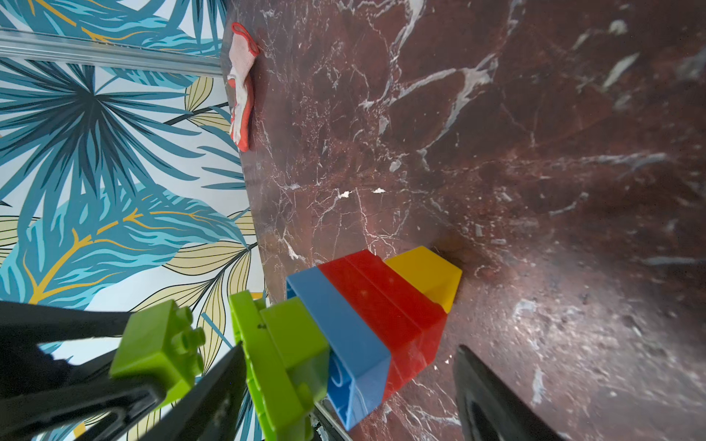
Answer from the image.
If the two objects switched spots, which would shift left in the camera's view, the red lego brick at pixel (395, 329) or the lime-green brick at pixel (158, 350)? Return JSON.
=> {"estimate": "the red lego brick"}
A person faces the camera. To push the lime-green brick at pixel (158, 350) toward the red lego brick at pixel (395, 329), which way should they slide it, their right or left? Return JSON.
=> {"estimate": "left"}
